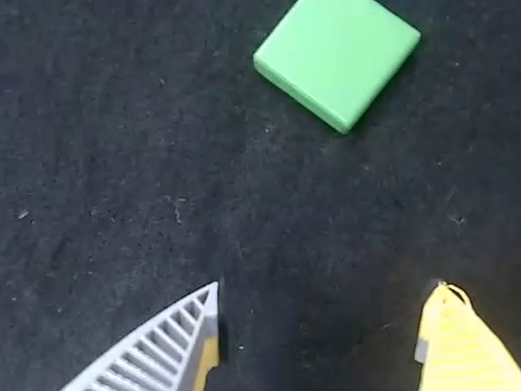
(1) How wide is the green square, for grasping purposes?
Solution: approx. 3.6 cm
